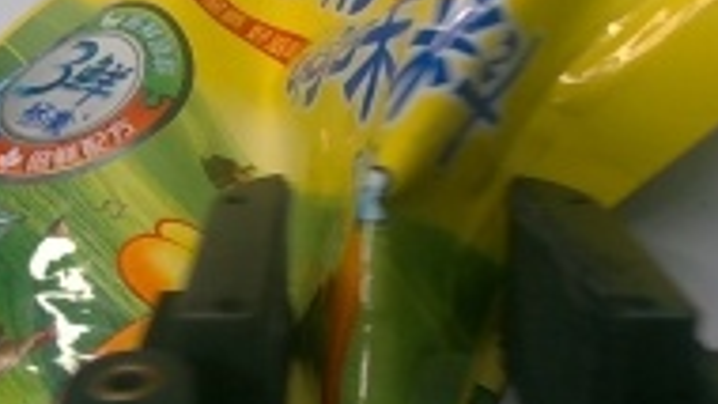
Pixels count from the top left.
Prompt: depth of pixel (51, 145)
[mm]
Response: 127 millimeters

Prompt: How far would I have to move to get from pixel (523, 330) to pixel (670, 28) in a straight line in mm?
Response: 36 millimeters

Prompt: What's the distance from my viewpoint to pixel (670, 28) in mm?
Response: 90 millimeters

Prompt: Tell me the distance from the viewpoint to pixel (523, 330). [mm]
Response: 89 millimeters

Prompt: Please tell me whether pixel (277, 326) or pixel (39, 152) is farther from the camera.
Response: pixel (39, 152)

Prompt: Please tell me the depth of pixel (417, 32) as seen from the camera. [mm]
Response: 85 millimeters

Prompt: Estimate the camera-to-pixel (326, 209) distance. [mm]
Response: 90 millimeters

